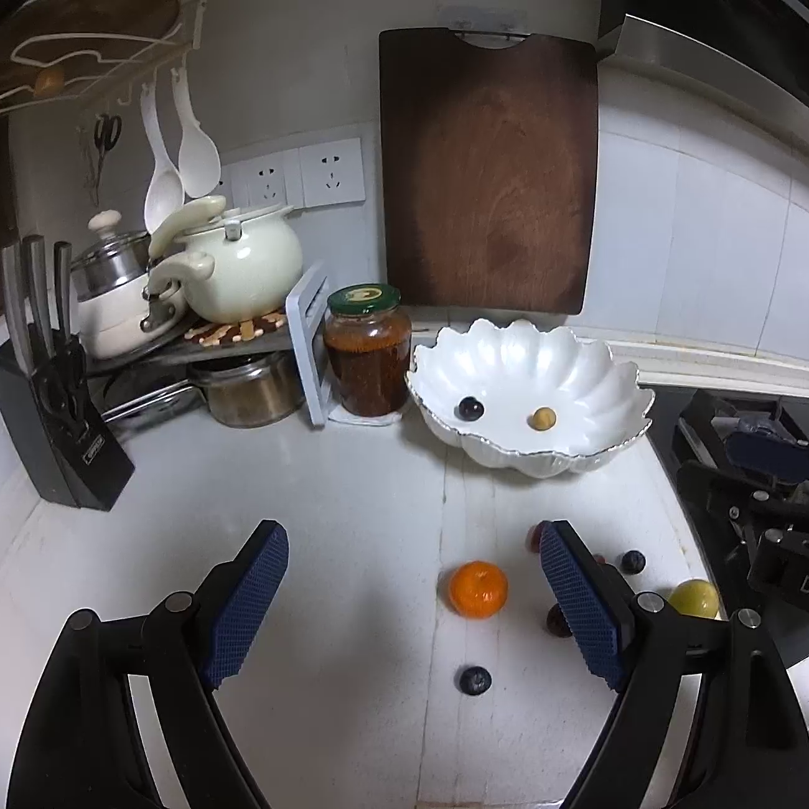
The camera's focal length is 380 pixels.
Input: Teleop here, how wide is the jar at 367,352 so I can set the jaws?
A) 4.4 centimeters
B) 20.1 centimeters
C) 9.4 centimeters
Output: C)
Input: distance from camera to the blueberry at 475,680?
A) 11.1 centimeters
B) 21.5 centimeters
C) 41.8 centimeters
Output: B)
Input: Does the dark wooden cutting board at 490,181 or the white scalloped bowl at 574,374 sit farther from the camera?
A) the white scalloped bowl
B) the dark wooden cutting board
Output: A)
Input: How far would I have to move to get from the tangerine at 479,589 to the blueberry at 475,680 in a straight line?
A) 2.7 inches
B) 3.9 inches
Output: A)
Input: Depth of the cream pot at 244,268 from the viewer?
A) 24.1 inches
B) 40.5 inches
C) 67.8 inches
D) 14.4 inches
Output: D)
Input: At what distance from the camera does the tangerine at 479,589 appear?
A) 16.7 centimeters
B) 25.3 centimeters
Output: B)
